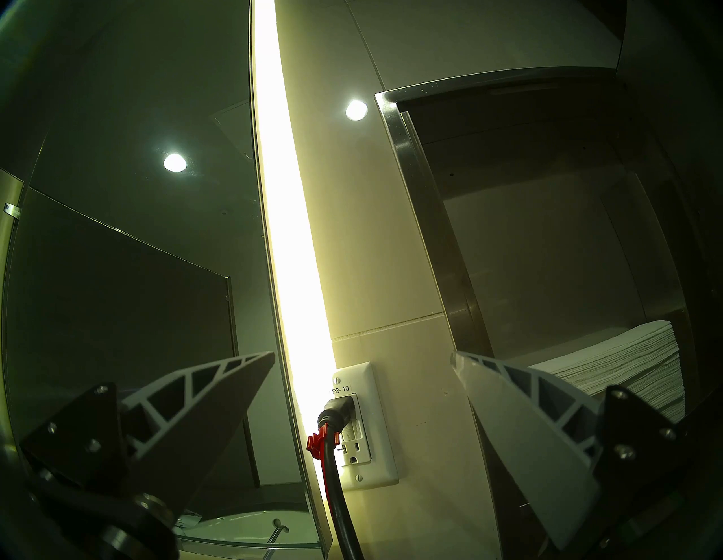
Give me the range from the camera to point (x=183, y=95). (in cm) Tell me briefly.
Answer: Point (x=183, y=95) appears at a camera distance of 125.6 cm.
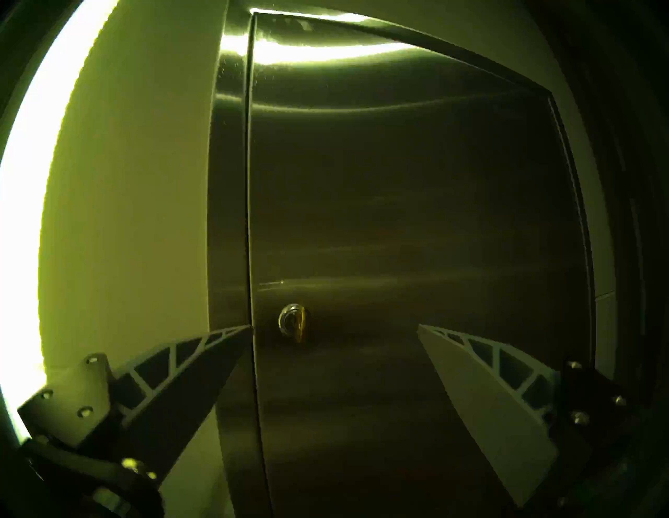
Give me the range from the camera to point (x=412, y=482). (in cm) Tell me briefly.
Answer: Point (x=412, y=482) appears at a camera distance of 17.6 cm.
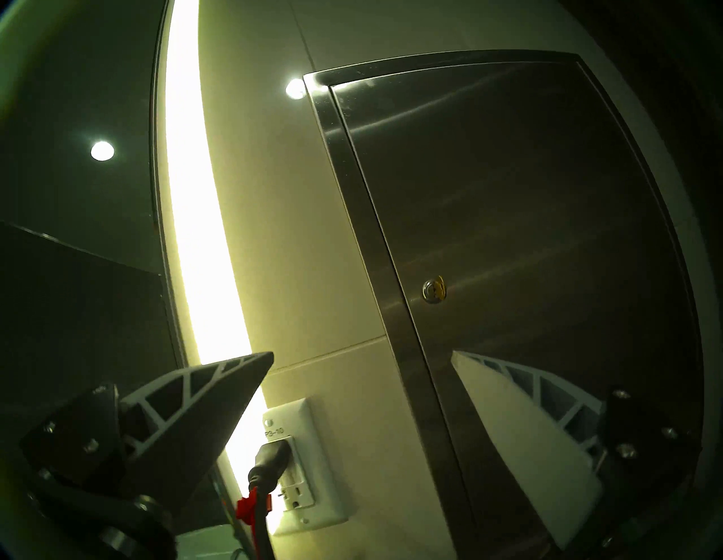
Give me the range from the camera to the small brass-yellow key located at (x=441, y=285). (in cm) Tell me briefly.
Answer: The small brass-yellow key located at (x=441, y=285) appears at a camera distance of 25.4 cm.
